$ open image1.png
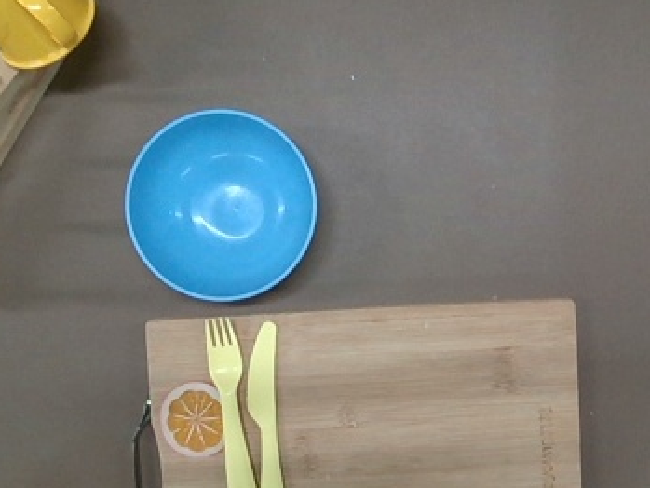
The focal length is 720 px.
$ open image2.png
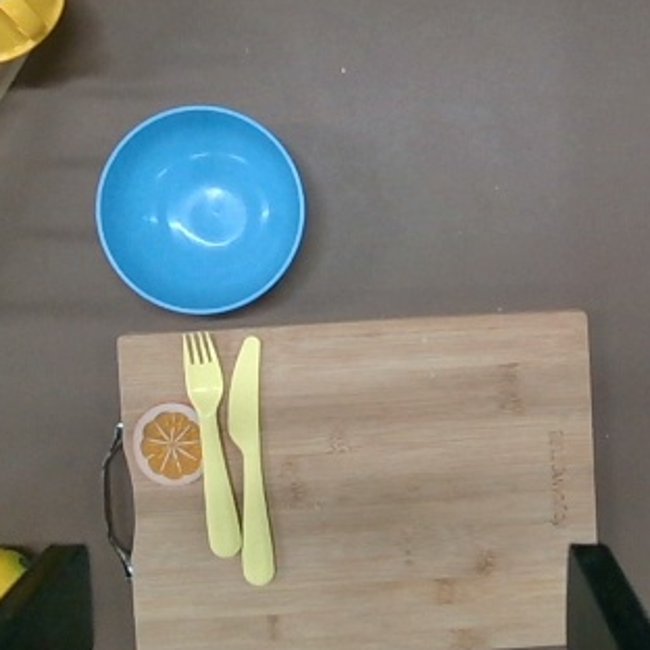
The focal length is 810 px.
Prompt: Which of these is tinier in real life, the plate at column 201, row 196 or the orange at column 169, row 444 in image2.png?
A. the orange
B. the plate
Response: A.

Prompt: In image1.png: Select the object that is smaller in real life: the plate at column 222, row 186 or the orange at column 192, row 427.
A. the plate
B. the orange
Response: B.

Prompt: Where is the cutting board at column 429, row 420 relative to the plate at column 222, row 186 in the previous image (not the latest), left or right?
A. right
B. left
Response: A.

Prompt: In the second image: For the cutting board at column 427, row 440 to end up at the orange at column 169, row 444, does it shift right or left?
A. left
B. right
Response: A.

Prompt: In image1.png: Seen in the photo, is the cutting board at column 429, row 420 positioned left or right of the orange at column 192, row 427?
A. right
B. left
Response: A.

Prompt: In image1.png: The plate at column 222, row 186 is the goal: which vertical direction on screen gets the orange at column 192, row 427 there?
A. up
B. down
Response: A.

